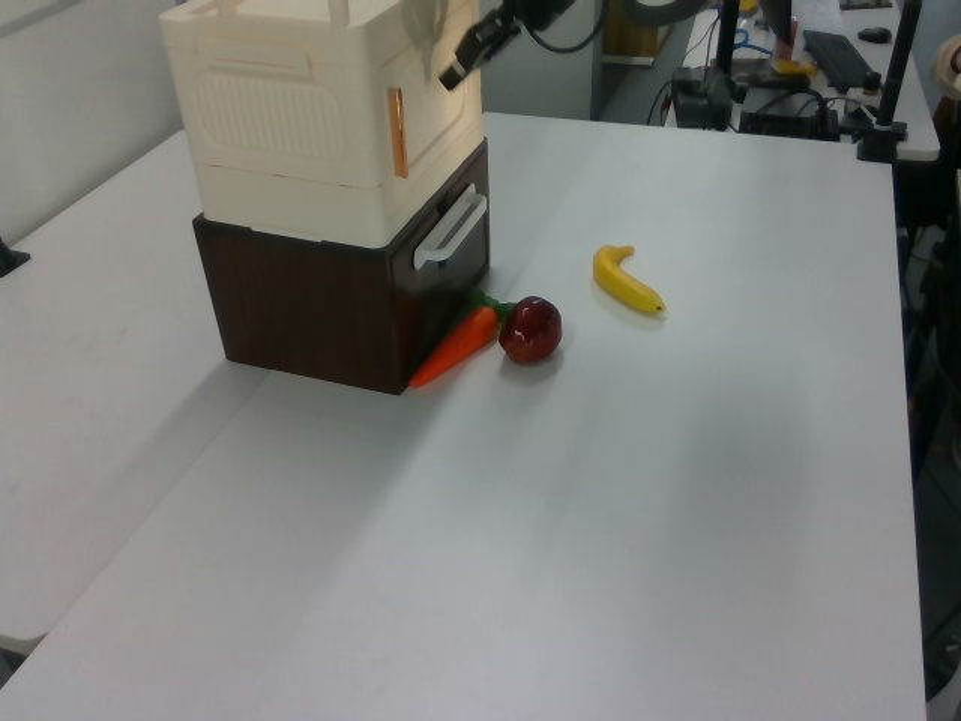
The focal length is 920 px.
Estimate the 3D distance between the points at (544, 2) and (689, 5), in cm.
18.9
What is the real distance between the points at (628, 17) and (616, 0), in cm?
1.9
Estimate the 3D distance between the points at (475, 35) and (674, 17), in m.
0.232
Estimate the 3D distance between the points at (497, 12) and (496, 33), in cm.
2.2
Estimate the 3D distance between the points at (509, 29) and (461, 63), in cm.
7.2
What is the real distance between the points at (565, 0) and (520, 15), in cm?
5.2
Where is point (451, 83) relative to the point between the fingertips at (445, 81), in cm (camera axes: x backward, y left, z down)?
1.2, -0.8, 0.5
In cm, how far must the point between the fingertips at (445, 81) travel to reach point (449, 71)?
2.3
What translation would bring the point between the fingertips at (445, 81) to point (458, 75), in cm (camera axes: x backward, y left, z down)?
1.8, -1.6, -0.2
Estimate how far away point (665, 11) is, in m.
0.850
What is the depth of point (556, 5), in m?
0.981
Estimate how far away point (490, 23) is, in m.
0.996
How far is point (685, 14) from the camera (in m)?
0.853
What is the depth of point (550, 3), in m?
0.979
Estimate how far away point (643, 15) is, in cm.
86.2
